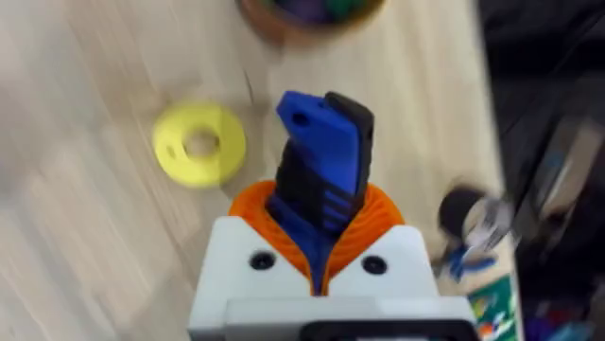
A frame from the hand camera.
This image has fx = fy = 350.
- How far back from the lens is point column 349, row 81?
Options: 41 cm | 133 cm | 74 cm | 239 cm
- 41 cm
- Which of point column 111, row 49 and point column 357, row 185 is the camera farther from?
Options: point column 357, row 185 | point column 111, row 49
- point column 111, row 49
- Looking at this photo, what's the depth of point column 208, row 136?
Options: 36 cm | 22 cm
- 36 cm
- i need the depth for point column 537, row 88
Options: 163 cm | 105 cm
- 163 cm
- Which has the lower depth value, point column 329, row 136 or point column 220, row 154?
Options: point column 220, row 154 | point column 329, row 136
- point column 329, row 136
